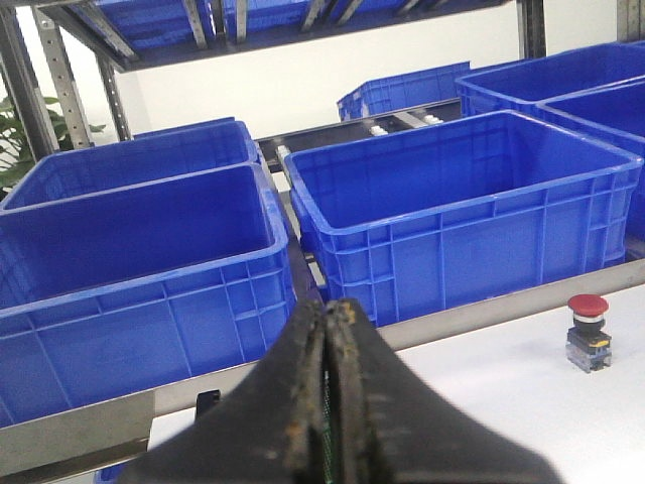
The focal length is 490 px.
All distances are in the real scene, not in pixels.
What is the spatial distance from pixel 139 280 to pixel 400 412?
51.2cm

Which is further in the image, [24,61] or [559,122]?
[24,61]

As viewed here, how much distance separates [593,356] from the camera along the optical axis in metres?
0.530

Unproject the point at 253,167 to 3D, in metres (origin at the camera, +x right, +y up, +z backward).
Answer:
(-0.115, 0.085, -0.812)

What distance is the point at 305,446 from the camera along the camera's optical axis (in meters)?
0.065

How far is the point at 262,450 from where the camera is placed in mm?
58

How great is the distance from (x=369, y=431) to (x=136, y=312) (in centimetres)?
53.2

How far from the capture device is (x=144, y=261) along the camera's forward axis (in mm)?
856

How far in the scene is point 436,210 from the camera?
58.7 centimetres

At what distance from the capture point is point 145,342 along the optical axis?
0.569 m

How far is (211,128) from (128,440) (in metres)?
0.694

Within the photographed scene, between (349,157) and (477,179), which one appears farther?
(477,179)

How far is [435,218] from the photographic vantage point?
590 millimetres

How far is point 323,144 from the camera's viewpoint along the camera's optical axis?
4.871 feet

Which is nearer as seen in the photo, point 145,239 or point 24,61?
point 145,239

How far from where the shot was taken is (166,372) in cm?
59.3

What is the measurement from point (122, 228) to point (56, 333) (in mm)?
318

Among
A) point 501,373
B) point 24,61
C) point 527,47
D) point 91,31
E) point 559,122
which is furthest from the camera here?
point 527,47

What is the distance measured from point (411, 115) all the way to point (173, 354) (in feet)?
3.661

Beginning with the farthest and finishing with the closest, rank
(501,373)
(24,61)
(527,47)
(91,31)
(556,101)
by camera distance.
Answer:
1. (527,47)
2. (91,31)
3. (24,61)
4. (556,101)
5. (501,373)

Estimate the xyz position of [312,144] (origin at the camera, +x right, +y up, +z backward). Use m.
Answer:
(-0.031, 0.226, -1.491)

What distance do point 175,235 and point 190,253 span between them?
0.137ft

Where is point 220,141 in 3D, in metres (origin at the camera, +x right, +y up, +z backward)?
(-0.233, 0.177, -1.120)
